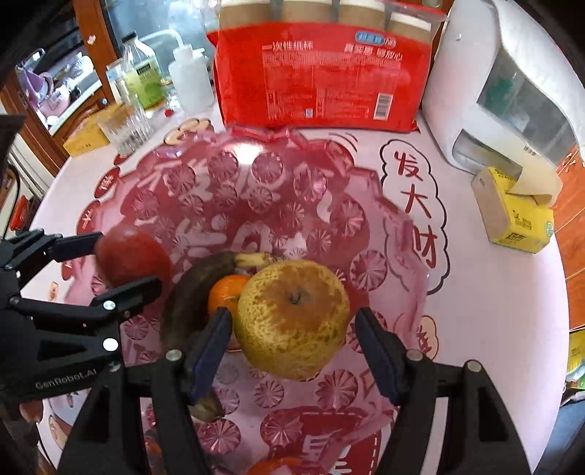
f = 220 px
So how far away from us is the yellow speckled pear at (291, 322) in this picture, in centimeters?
10.2 centimeters or so.
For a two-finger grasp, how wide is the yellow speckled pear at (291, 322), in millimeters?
58 millimeters, roughly.
